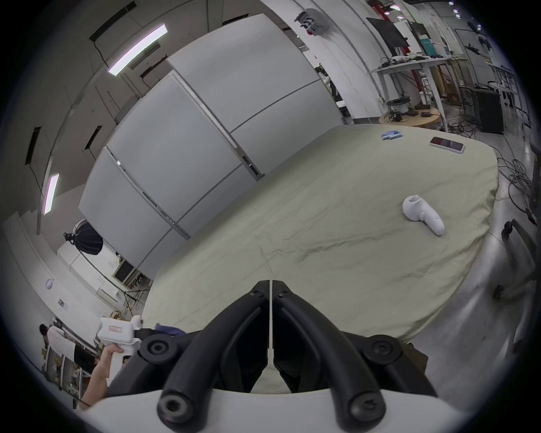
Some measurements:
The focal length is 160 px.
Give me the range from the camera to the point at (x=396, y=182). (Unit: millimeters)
390 mm

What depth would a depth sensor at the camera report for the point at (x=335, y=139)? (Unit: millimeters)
898 mm

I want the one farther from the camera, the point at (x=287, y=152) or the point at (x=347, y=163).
the point at (x=287, y=152)

